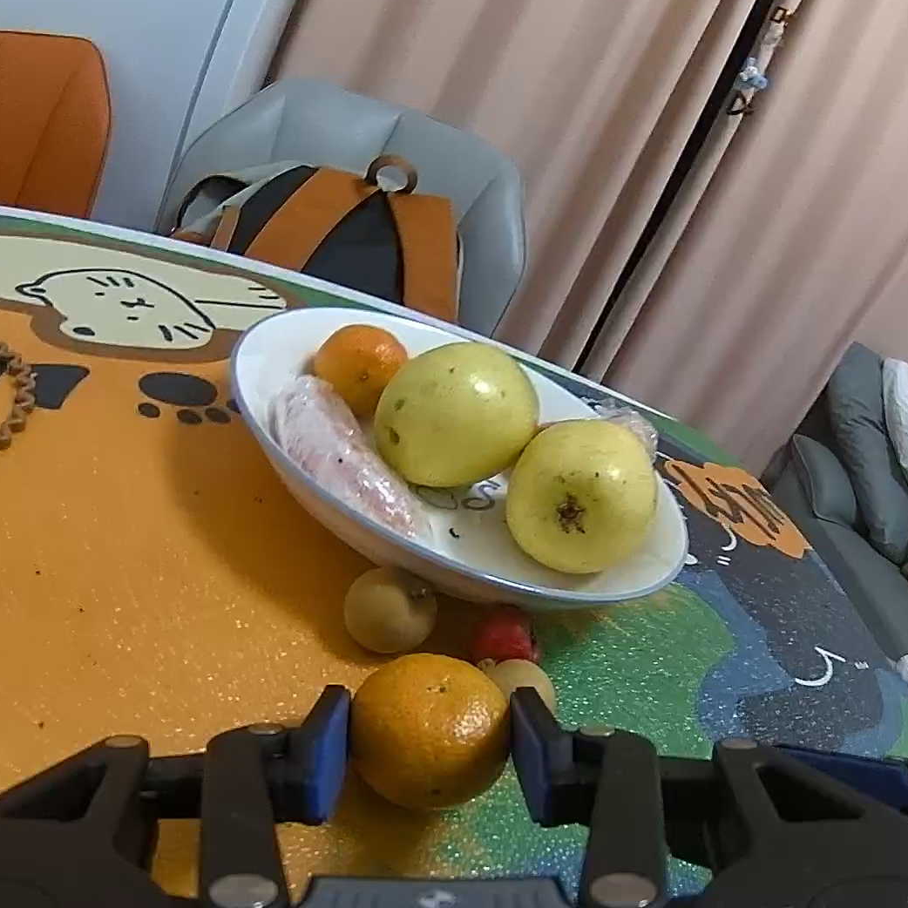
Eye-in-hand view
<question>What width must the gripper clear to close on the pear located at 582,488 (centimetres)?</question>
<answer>5.6 centimetres</answer>
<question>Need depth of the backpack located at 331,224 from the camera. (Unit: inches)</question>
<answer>26.2 inches</answer>
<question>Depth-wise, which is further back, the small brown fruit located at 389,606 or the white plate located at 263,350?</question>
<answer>the white plate</answer>
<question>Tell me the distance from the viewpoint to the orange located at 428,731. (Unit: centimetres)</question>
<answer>13.1 centimetres</answer>
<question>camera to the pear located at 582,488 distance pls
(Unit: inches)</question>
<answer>8.8 inches</answer>
